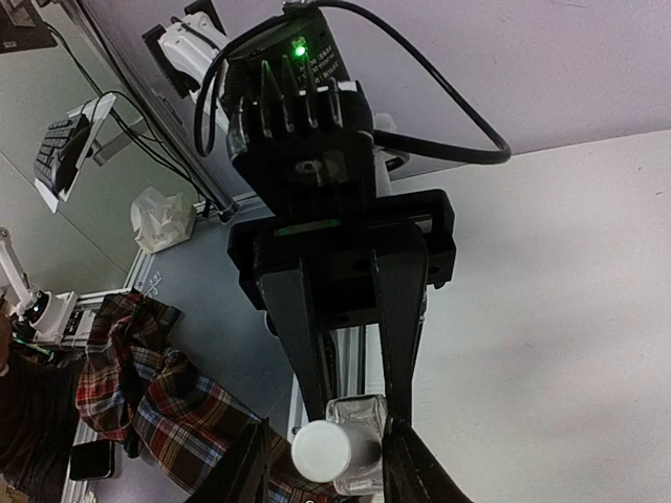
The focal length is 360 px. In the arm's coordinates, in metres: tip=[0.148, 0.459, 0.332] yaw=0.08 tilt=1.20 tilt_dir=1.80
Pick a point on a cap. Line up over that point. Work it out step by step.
Cap: at (320, 451)
Where the gripper would land: (335, 433)
Error right in the image ≈ 0.001 m
Error up in the image ≈ -0.008 m
Image right, in the arm's axes = (cos(yaw), sin(yaw)) = (cos(0.08), sin(0.08)) = (0.997, 0.080)
Image up, in the arm's axes = (-sin(yaw), cos(yaw)) = (-0.080, 0.997)
Move = error right · image right + error up · image up = 0.001 · (0.997, 0.080) + (-0.008) · (-0.080, 0.997) = (0.002, -0.008) m
New position = tip + move = (0.148, 0.459) + (0.002, -0.008) = (0.150, 0.451) m
Length of the move = √(0.002² + (-0.008)²) = 0.008 m
Lined up before moving (within 0.02 m)? 0.008 < 0.02, so yes
